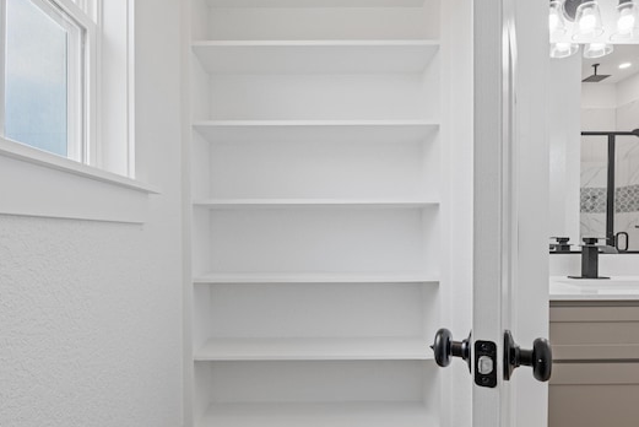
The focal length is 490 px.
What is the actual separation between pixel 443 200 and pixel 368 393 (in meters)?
1.04

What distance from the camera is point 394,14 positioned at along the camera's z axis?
238cm

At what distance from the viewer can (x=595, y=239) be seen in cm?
216

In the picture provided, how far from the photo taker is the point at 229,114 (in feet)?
7.69

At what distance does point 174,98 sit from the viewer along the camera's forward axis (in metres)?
1.84

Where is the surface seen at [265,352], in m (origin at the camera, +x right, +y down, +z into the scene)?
(-0.23, 0.59, 2.04)

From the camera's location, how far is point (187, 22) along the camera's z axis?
6.32 feet

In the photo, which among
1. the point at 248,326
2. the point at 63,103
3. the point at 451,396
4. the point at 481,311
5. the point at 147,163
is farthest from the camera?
the point at 248,326

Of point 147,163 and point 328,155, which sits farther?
point 328,155

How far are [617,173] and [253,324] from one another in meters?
1.82

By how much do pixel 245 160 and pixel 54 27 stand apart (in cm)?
121

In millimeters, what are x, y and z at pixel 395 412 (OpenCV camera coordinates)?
(343, 901, 2185)

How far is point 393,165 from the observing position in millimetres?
2383

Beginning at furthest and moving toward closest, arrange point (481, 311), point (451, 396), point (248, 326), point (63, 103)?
point (248, 326) → point (451, 396) → point (63, 103) → point (481, 311)

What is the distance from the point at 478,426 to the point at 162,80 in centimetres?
146

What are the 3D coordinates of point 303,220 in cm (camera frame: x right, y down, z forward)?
(-8, 3, 237)

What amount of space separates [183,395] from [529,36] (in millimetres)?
1699

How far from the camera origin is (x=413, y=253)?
2383 millimetres

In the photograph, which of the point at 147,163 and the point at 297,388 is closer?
the point at 147,163

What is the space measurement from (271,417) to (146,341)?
88 cm

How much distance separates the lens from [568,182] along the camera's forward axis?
2262 mm

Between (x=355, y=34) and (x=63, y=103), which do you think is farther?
(x=355, y=34)

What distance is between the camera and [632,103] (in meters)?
2.29
